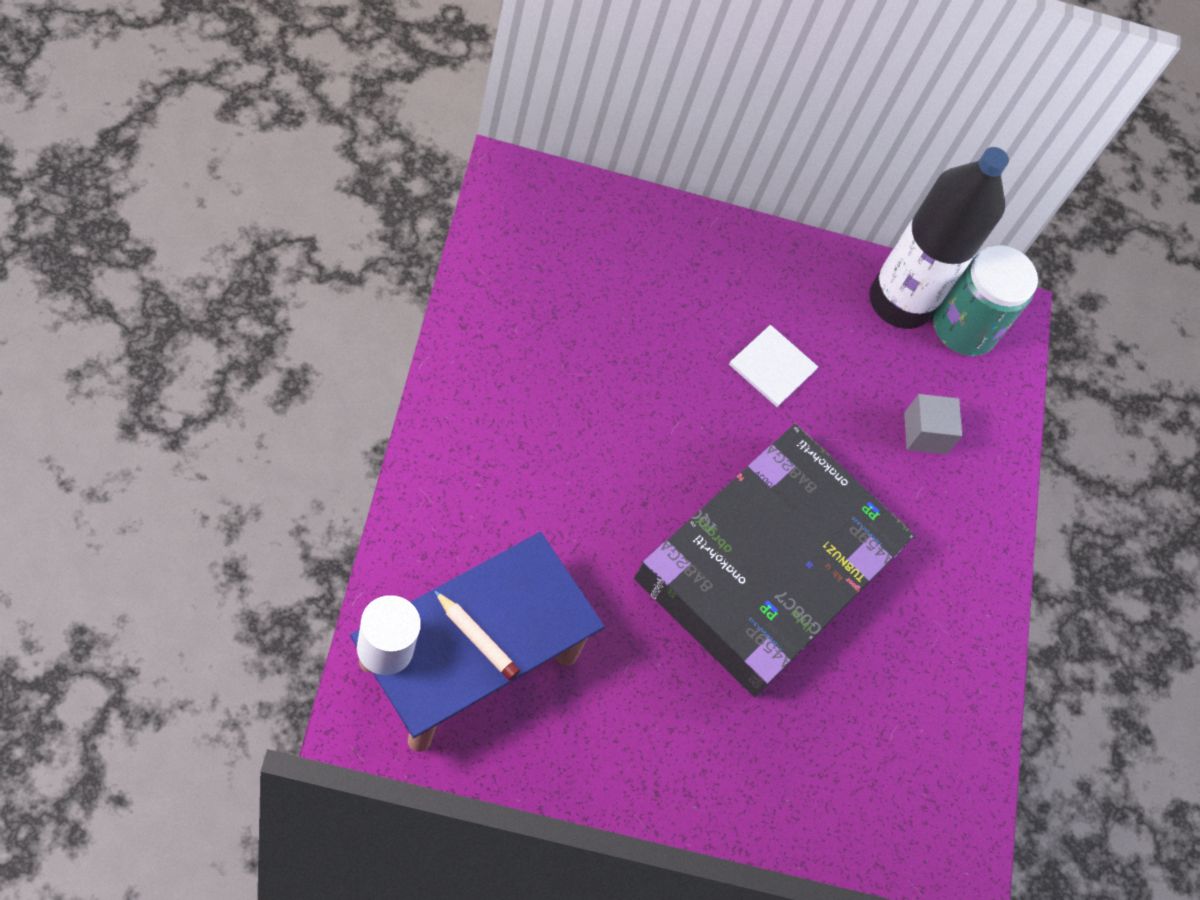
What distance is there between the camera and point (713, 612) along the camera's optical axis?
1.85 m

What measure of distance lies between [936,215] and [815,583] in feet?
1.50

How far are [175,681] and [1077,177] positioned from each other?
5.197 ft

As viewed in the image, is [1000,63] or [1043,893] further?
[1043,893]

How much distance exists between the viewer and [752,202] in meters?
2.42

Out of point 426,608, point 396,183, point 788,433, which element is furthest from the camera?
point 396,183

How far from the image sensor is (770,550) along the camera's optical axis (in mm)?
1895

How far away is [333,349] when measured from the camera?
2.99 metres

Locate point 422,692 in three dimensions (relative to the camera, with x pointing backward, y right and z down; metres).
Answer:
(-1.704, -0.183, 0.250)

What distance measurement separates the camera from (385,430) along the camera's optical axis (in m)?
2.94

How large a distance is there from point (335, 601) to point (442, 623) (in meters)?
1.08

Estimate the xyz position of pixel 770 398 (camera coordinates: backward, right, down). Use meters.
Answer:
(-2.043, 0.211, -0.064)

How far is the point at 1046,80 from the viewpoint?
2093 millimetres

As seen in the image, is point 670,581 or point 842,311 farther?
point 842,311

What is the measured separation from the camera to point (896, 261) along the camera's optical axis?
2.06m

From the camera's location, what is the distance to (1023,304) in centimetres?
203.6

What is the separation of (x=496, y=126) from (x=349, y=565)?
33.05 inches
